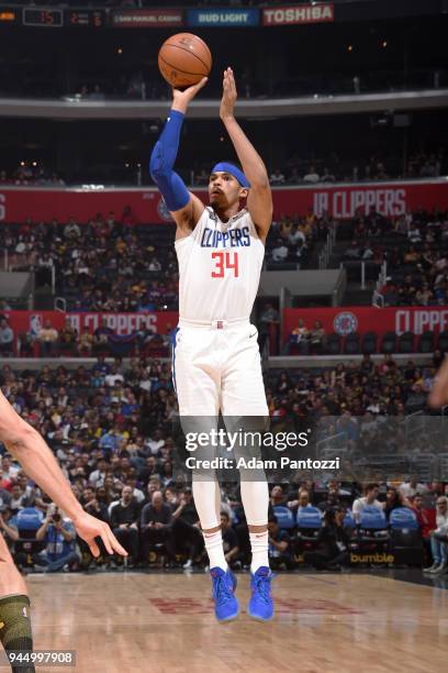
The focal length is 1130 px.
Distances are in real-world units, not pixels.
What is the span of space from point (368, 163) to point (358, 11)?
533 cm

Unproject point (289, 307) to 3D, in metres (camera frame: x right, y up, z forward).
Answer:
(1.82, 0.81, 31.33)

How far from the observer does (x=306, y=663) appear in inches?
286

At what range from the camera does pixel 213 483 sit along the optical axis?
7.55 m

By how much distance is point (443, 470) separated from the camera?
1909 cm

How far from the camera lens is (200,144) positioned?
40.6 m

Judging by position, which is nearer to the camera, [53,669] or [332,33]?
[53,669]

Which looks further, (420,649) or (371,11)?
(371,11)

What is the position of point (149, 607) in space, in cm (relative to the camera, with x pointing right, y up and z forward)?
(-73, -268, 1117)

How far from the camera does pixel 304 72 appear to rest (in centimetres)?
4059

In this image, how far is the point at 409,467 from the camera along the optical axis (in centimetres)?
1942

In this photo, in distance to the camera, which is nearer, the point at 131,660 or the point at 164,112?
the point at 131,660

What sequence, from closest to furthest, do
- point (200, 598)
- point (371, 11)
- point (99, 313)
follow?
1. point (200, 598)
2. point (99, 313)
3. point (371, 11)

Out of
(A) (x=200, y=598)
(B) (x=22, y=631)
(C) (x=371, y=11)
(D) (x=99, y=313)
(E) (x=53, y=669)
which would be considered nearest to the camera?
(B) (x=22, y=631)

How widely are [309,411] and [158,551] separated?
5.69 metres

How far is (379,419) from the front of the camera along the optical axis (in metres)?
21.4

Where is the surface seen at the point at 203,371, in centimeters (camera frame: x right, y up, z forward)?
(-13, -23, 743)

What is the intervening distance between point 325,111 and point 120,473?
20762 mm

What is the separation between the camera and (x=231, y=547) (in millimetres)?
17172

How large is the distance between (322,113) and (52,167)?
387 inches

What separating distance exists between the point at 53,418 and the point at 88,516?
20.3m

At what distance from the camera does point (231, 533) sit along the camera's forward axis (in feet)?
56.4

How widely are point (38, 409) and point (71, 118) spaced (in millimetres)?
16471
